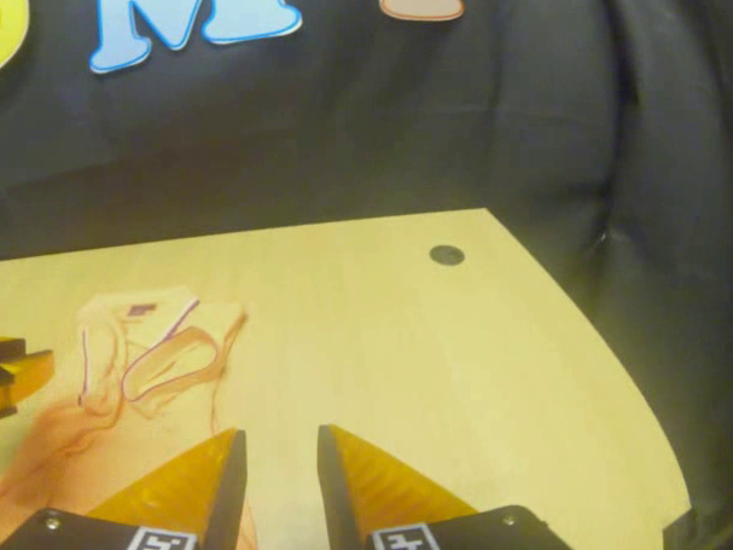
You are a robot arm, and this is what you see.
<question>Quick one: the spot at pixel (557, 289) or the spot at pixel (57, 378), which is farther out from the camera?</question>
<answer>The spot at pixel (557, 289).</answer>
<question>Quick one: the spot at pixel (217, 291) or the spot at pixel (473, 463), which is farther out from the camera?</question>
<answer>The spot at pixel (217, 291).</answer>
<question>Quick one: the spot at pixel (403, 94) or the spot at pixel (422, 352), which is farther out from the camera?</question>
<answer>The spot at pixel (403, 94).</answer>
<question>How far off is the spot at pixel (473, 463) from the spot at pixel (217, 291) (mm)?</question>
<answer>415 mm.</answer>
